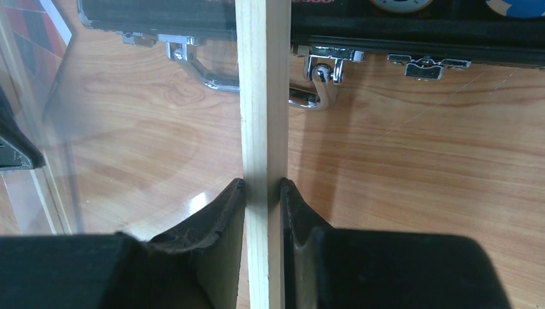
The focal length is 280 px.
Looking at this frame, should the TCP go left to align with the metal clip at (425, 69)? (Y/N)
Answer: N
Tool tip moves 20 mm along its heading. Still short of the metal clip at (425, 69) afterwards? (Y/N)
Answer: N
